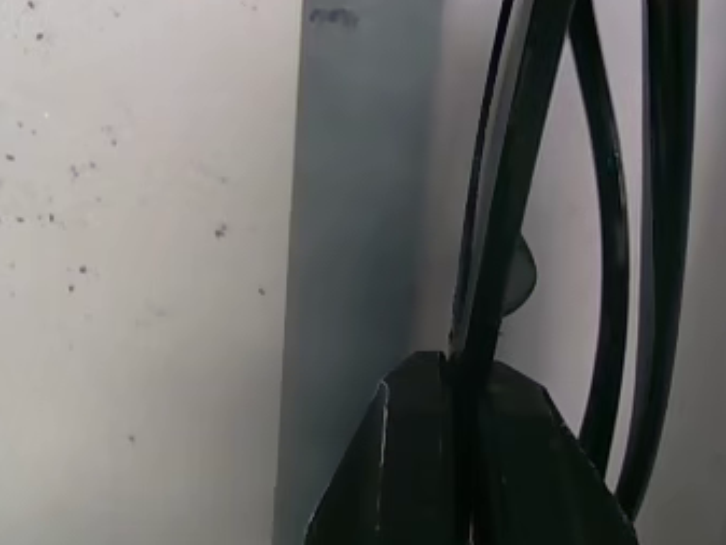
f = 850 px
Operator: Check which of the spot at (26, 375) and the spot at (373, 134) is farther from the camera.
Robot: The spot at (26, 375)
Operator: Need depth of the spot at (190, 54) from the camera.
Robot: 158mm
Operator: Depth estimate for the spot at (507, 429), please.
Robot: 100mm
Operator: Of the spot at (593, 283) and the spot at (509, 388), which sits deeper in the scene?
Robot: The spot at (593, 283)
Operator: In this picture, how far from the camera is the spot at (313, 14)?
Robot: 142mm
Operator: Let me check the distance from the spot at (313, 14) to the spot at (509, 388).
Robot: 71mm
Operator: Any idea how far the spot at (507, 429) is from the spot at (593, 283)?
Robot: 94mm
